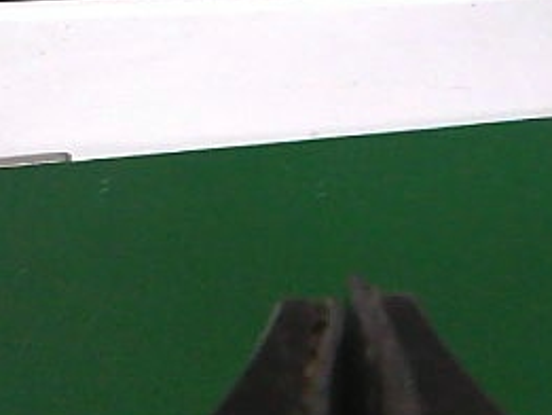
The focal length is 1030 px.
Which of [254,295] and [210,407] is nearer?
[210,407]

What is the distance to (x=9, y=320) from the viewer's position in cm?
35.0

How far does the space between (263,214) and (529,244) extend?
0.317 feet

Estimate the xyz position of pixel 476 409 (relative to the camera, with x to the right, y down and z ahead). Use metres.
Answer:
(0.017, 0.017, 0.090)

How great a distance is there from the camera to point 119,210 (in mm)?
380

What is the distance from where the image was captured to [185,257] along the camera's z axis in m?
0.367

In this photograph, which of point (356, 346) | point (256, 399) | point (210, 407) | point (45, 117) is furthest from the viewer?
point (45, 117)

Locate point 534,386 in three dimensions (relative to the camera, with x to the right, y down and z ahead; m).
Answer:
(0.082, 0.057, 0.333)

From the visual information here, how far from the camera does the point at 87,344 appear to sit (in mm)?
344

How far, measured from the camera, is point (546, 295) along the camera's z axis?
0.356 meters

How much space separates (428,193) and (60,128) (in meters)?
0.200

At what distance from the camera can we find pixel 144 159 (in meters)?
0.396

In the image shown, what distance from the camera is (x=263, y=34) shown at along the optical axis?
0.549 metres

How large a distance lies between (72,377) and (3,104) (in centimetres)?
21.5

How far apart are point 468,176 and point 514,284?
0.169 feet

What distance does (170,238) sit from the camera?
0.372 m

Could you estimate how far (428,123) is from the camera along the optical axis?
1.662 feet

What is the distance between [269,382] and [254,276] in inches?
10.43

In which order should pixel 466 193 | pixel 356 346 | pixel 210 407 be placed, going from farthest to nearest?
pixel 466 193 > pixel 210 407 > pixel 356 346

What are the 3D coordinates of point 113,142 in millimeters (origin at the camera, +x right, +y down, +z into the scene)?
(-77, -31, 496)

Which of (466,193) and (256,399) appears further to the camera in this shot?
(466,193)

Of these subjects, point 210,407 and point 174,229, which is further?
point 174,229

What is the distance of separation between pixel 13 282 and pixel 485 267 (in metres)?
0.162
